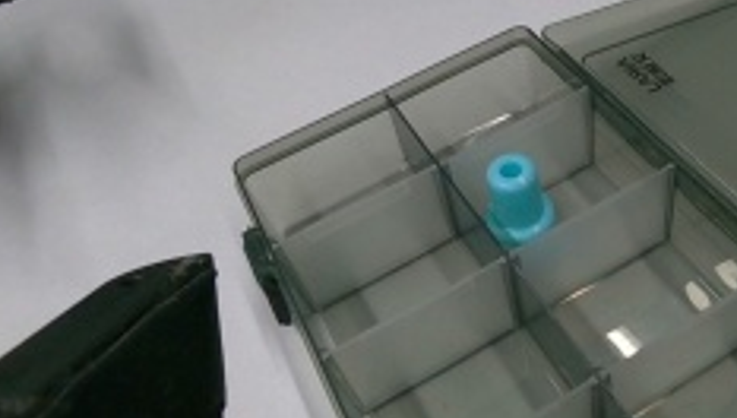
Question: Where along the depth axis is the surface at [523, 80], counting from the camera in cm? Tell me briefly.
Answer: It's about 29.2 centimetres away.

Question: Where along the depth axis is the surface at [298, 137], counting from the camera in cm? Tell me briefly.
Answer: It's about 27.0 centimetres away.

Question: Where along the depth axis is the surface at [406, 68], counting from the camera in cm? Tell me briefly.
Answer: It's about 35.0 centimetres away.

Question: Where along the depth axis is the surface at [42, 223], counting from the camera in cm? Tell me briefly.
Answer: It's about 35.0 centimetres away.

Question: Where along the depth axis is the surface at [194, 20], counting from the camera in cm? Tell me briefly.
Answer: It's about 43.4 centimetres away.

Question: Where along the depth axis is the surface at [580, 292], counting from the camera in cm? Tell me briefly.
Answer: It's about 23.8 centimetres away.

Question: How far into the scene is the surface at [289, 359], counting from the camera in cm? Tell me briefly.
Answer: 25.9 centimetres.

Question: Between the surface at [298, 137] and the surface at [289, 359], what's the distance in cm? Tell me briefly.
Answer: approx 8.3 centimetres

